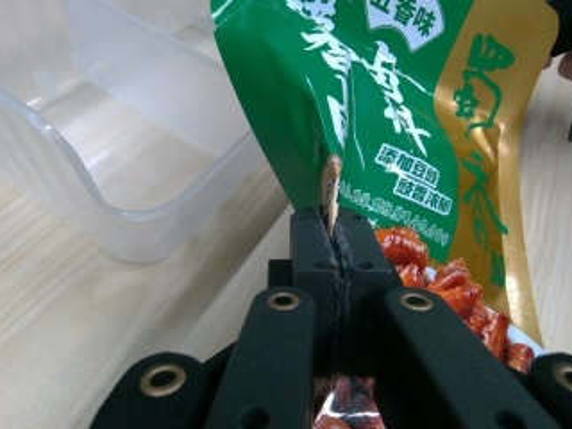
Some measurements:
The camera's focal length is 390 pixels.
> Would you say the bag at pixel (395, 99) is behind pixel (65, 40), depth-wise, from the camera's view?
no
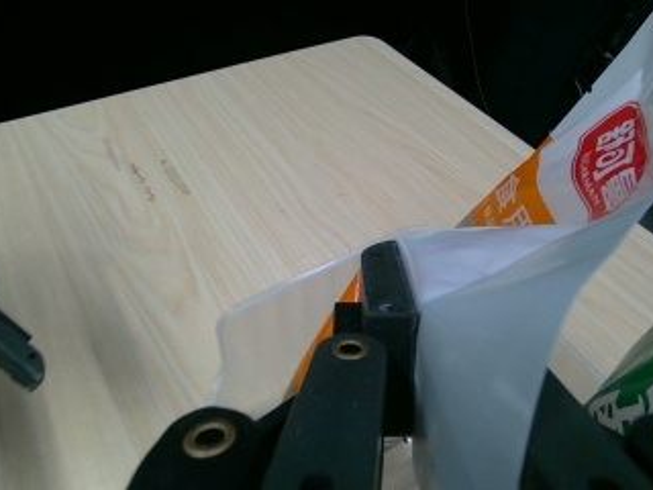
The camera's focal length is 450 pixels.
> Would you say pixel (84, 278) is behind pixel (221, 88), depth-wise, from the camera's view?
no
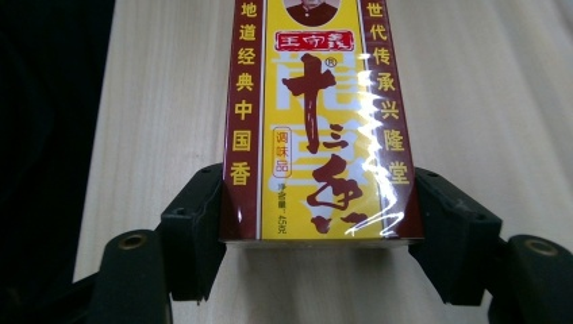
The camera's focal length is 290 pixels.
> Would you say pixel (153, 235) is behind the box at pixel (318, 122), depth-wise, from the camera's view?
no
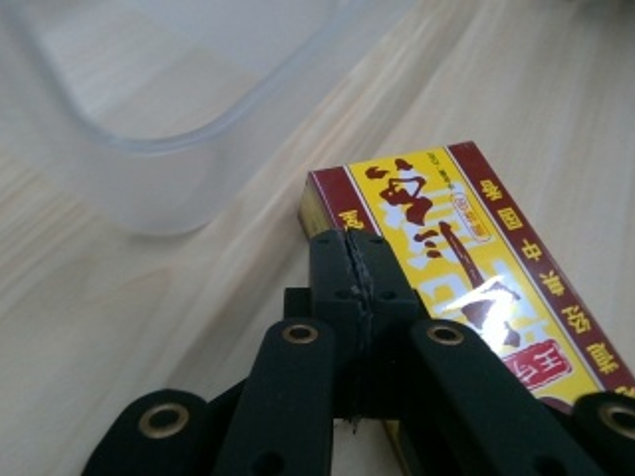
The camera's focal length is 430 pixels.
> Would you say pixel (330, 332) is behind pixel (78, 258), depth-wise, from the camera's view?
no
